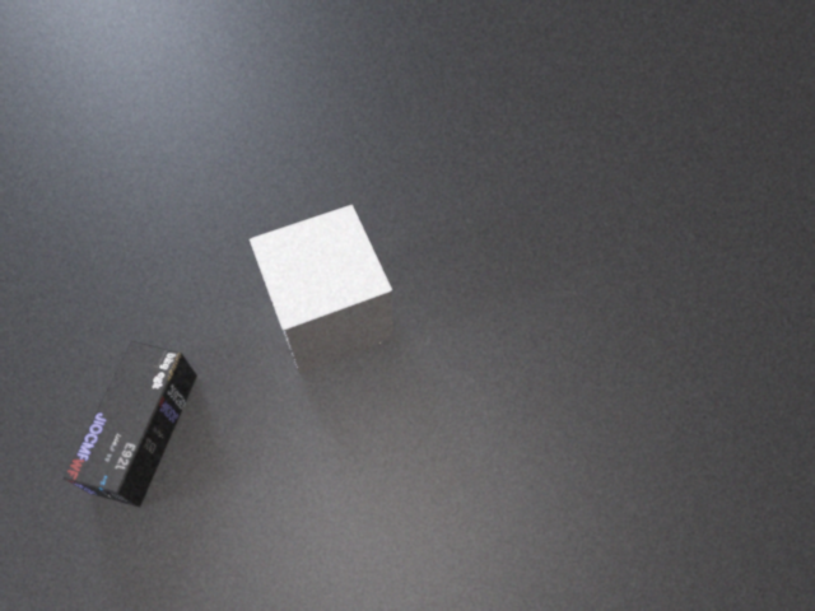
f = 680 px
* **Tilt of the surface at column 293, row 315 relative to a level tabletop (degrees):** 0°
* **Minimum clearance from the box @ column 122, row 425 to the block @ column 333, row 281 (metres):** 0.05 m
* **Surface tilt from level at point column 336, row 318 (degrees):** 90°
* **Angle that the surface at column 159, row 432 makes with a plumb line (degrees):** 0°
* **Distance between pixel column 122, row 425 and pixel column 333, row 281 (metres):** 0.13 m
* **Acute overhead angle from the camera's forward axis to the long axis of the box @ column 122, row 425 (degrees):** 14°
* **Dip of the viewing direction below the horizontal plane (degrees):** 62°
